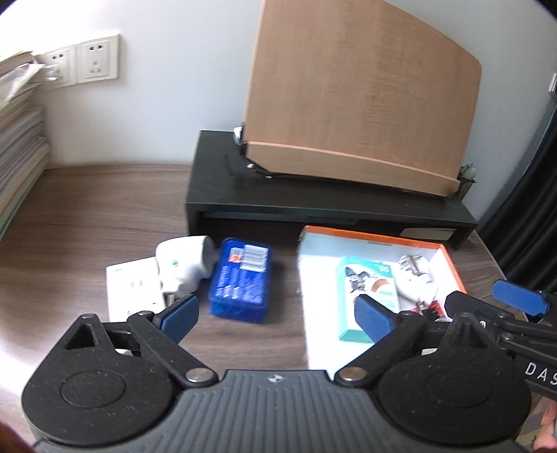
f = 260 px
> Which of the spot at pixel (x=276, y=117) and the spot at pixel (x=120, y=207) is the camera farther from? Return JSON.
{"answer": "spot at pixel (x=120, y=207)"}
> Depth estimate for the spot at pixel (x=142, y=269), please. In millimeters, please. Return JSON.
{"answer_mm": 254}
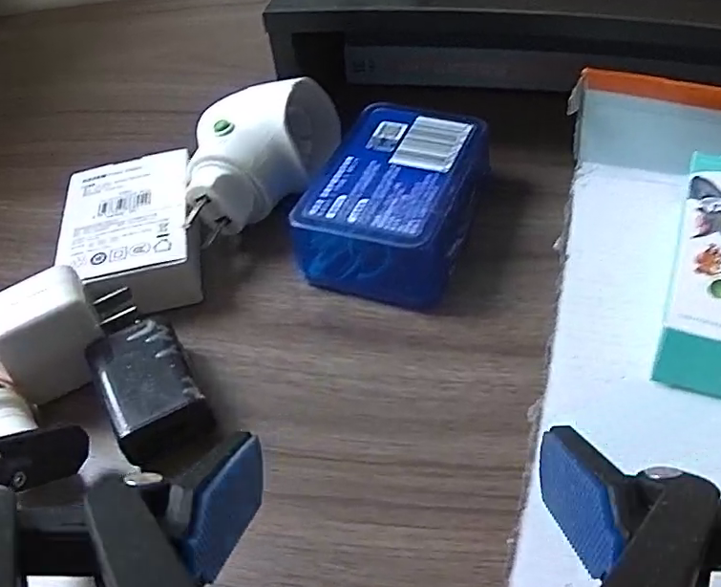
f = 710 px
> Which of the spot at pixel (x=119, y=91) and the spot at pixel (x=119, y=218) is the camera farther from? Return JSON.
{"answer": "spot at pixel (x=119, y=91)"}
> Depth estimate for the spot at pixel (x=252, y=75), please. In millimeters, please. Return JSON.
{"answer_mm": 414}
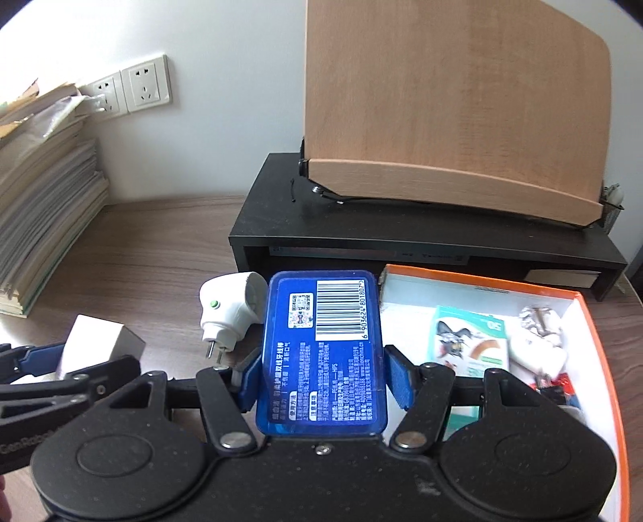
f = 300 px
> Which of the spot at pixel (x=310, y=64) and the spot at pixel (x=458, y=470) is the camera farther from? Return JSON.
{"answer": "spot at pixel (x=310, y=64)"}
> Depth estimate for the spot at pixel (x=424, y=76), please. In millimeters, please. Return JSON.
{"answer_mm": 228}
